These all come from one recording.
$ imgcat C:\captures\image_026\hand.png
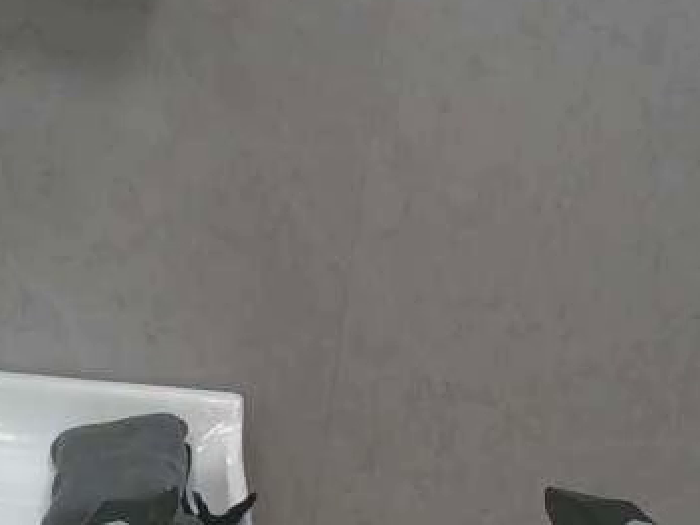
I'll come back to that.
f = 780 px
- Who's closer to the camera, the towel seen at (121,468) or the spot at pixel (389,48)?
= towel seen at (121,468)
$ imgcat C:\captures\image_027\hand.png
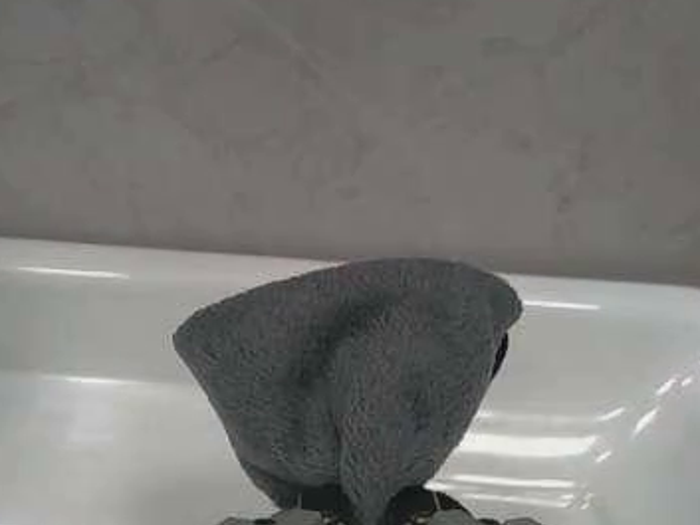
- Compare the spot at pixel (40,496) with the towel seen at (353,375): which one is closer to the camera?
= towel seen at (353,375)
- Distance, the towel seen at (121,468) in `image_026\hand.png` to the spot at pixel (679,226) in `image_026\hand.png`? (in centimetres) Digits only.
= 52.0
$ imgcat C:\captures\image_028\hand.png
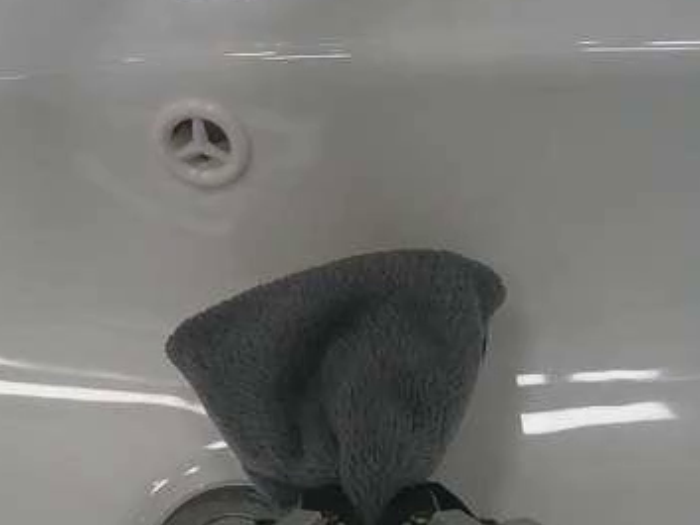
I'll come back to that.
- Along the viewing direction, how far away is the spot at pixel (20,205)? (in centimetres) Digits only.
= 25.4
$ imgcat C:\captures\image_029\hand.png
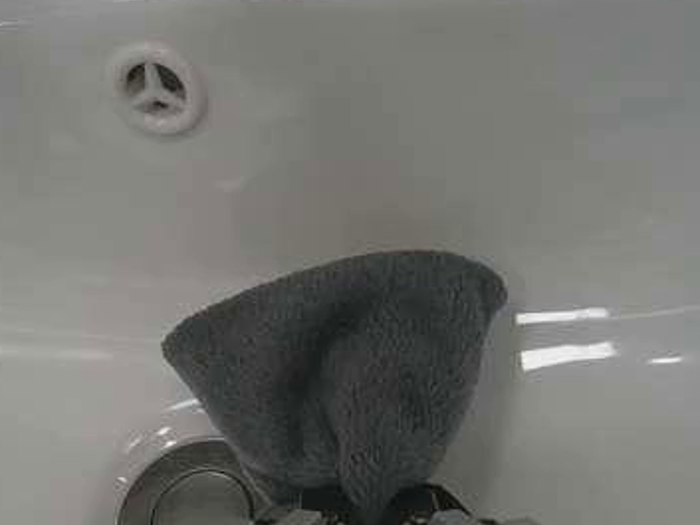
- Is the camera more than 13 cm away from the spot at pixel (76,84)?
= Yes.
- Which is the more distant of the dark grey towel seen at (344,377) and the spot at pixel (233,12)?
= spot at pixel (233,12)
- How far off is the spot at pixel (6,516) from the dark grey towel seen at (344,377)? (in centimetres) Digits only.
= 15.6
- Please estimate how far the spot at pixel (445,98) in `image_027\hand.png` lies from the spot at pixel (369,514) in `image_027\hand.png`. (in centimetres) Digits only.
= 21.6
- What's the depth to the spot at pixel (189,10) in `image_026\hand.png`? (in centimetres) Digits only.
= 60.3
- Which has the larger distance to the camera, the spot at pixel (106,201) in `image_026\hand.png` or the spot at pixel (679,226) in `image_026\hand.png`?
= spot at pixel (679,226) in `image_026\hand.png`
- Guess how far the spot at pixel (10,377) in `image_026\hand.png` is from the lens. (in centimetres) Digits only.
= 59.6
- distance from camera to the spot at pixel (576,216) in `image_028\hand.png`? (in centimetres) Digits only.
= 22.1
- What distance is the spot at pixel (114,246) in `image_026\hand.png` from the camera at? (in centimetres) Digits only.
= 61.5
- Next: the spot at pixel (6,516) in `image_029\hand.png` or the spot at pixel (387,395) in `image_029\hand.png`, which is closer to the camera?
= spot at pixel (387,395) in `image_029\hand.png`
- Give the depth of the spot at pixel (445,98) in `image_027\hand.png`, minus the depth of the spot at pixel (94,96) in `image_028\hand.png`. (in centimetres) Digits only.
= 10.9
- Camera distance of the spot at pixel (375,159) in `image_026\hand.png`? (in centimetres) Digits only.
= 64.8
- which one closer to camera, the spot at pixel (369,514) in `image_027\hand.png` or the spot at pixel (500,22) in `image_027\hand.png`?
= spot at pixel (369,514) in `image_027\hand.png`
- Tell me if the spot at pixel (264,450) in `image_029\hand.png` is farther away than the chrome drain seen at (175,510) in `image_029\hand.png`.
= No.
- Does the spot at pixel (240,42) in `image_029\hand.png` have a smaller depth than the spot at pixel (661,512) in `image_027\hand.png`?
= Yes.
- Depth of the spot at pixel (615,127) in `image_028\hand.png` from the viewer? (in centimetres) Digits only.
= 20.8
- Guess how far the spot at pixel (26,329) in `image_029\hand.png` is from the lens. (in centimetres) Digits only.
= 28.2
